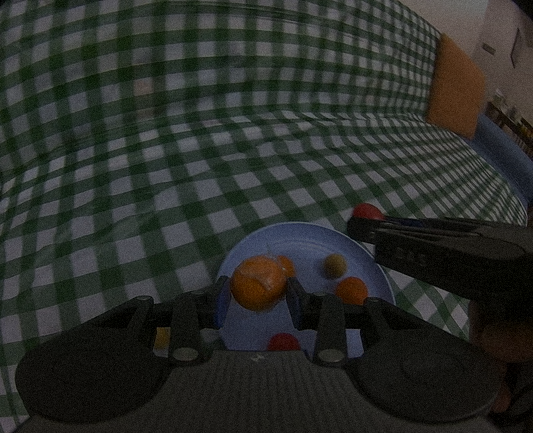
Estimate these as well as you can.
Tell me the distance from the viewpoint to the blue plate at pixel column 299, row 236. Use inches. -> 11.6
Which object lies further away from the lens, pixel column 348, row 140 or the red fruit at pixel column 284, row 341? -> pixel column 348, row 140
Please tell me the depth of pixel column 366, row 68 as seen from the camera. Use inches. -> 21.5
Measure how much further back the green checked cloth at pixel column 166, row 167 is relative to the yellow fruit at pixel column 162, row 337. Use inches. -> 6.3
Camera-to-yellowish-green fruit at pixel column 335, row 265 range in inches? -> 10.5
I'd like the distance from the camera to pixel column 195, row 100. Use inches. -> 16.8
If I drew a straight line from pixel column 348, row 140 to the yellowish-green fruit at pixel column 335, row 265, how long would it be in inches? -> 13.9
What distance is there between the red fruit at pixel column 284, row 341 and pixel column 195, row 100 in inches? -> 17.1
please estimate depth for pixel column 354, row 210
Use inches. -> 8.0
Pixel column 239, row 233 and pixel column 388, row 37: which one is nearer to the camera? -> pixel column 239, row 233
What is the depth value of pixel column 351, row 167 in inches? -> 17.0
